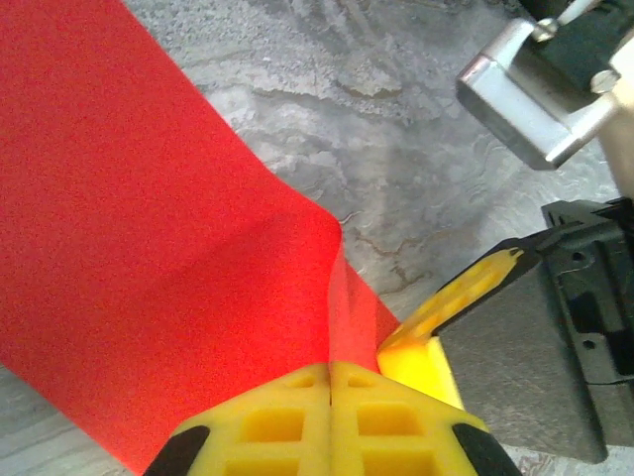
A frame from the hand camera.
Checking the spot at (324, 18) against the spot at (45, 351), the farther from the camera turns out to be the spot at (324, 18).
The camera sees the spot at (533, 23) at a depth of 10.3 centimetres.
Depth-wise, of the spot at (348, 377) and the spot at (357, 200), the nearer is the spot at (348, 377).
Taking depth into account, the spot at (357, 200) and the spot at (324, 18) are 8.9 centimetres apart.
In this image, the depth of the spot at (528, 318) is roughly 10.7 centimetres.
The range from the camera to the spot at (377, 51) is 19.3 centimetres.
Measured in 3D, the distance from the spot at (528, 318) to the spot at (45, 351) is 13.1 centimetres.
